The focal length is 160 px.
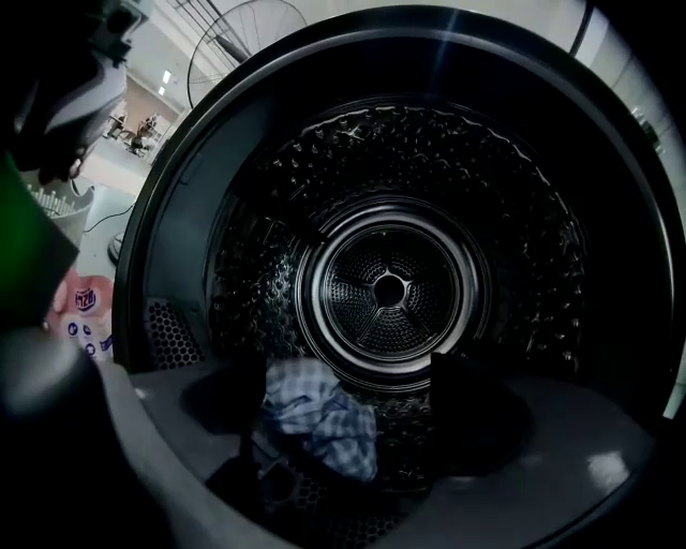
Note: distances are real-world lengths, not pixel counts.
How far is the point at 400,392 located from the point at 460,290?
13.07 inches

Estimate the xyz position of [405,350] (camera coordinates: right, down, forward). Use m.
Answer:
(0.181, 0.210, 0.423)

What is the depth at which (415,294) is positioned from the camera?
0.45m

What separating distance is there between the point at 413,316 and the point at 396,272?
137 millimetres

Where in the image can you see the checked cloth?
(315, 425)

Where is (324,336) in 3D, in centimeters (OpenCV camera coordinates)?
(-5.4, 18.4, 48.1)

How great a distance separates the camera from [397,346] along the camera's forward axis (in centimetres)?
43.2

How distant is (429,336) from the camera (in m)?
0.41

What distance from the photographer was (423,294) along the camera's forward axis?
0.44m

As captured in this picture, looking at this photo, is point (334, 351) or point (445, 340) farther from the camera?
point (334, 351)

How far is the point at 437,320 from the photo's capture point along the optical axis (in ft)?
1.36

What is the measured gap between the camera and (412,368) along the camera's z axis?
1.295 ft

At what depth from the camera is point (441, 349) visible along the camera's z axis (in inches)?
15.10

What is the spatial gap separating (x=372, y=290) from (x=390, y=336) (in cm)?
14.5

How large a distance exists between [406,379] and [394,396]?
0.06m

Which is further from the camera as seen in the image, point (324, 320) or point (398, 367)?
point (324, 320)

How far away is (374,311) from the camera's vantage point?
1.550ft
